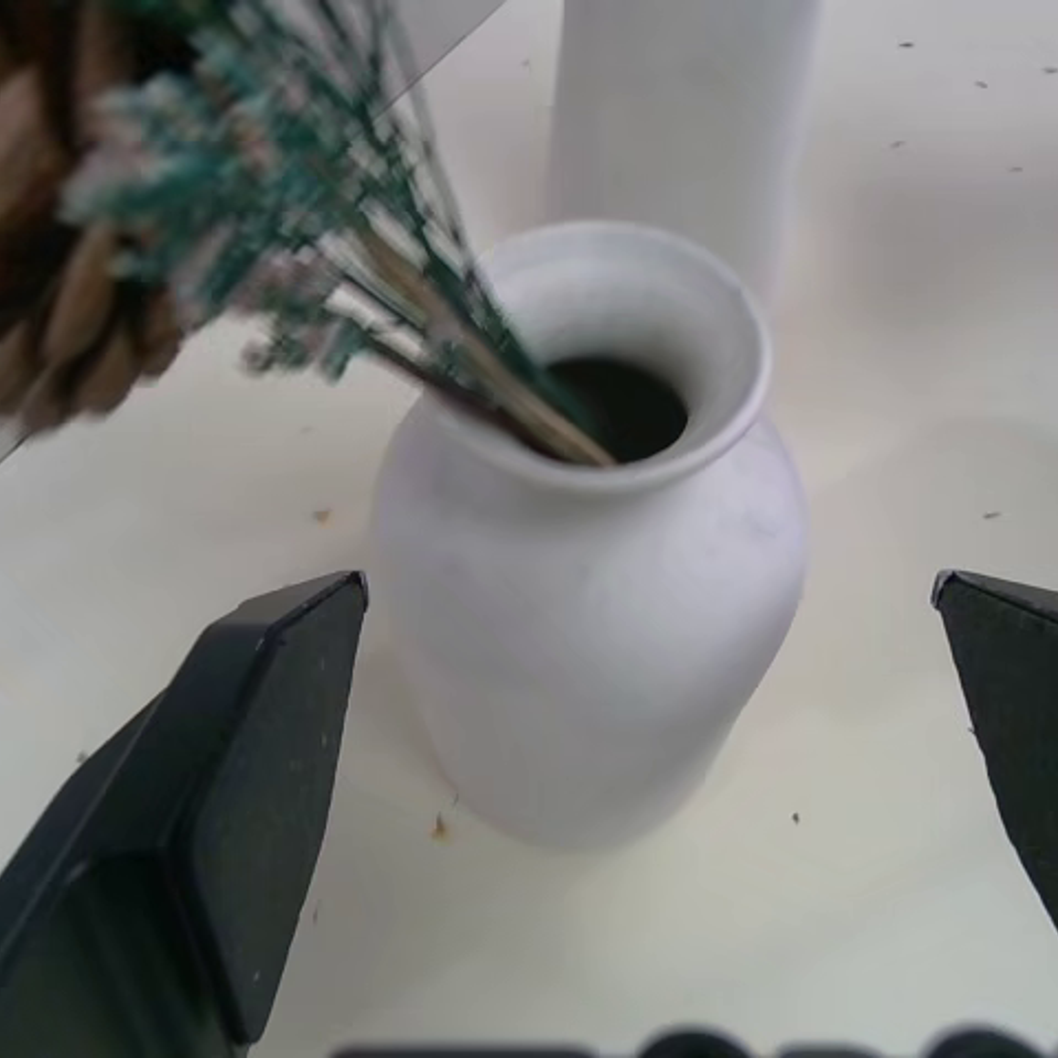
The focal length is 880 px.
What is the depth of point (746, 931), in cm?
19.6
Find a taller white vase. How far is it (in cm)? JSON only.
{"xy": [679, 93], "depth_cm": 20.6}
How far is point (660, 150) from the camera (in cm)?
21.8
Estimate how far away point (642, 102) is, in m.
0.21
